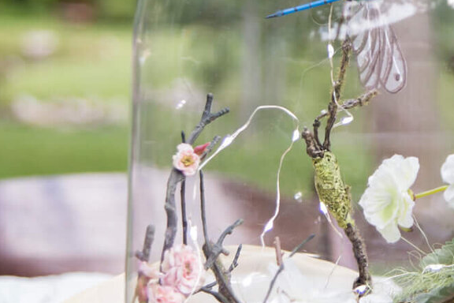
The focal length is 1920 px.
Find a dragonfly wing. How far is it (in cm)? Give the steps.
Location: (377, 52)
Endpoints: (362, 7), (392, 91)
Span in the image = sqrt((392 - 362)^2 + (91 - 7)^2) = 89 px
Real span: about 3.5 cm
Distance = focal length * real span / span in the image = 1920 * 3.5 / 89 = 75.5 cm
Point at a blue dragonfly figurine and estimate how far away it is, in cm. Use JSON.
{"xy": [365, 6], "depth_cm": 75.6}
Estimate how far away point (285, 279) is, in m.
0.74
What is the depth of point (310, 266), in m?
0.75
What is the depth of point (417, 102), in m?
0.79
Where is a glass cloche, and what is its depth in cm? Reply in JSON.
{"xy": [377, 148], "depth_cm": 77.0}
